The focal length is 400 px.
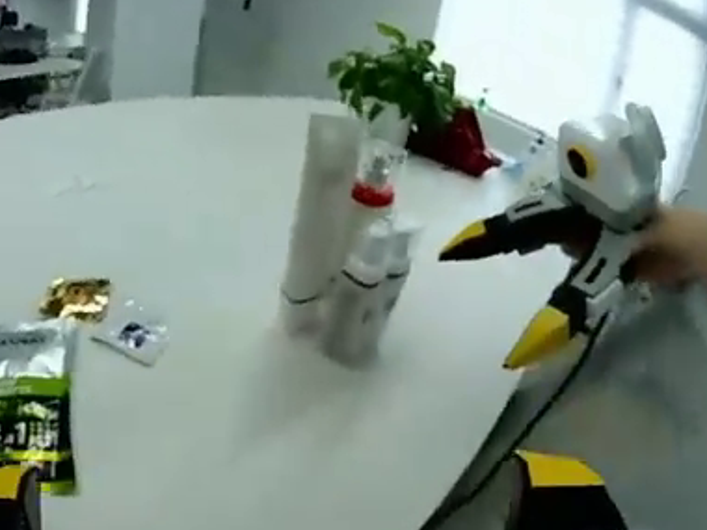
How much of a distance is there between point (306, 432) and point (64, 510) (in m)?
0.175

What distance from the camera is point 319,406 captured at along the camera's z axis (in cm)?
28.9

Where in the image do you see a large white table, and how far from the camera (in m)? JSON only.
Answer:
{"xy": [222, 450], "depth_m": 0.231}

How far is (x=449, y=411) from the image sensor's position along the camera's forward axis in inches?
12.68

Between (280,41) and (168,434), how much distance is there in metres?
3.273

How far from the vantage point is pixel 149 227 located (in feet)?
1.410

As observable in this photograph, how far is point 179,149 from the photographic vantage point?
2.244 feet

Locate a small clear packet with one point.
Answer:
[131,331]

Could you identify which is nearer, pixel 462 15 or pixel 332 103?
pixel 332 103

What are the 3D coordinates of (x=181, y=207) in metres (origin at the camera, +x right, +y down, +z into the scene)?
(-0.228, -0.080, 0.492)

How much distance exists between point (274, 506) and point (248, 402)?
85mm

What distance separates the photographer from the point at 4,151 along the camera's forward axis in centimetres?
51.8

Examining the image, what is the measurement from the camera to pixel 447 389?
0.345m

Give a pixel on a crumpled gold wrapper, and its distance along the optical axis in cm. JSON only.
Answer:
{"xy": [75, 294], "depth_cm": 29.8}

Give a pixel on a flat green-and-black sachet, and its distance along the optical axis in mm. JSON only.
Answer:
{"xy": [2, 404], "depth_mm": 180}

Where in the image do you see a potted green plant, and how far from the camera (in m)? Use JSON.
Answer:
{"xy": [399, 79], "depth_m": 0.953}

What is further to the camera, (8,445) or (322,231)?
(322,231)

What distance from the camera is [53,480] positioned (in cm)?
16.1

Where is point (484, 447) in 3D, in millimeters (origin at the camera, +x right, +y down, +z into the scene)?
(125, 157, 314)

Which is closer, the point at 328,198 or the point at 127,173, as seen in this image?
the point at 328,198

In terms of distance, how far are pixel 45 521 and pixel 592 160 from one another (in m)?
0.421

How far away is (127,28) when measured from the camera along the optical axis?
2.085 metres
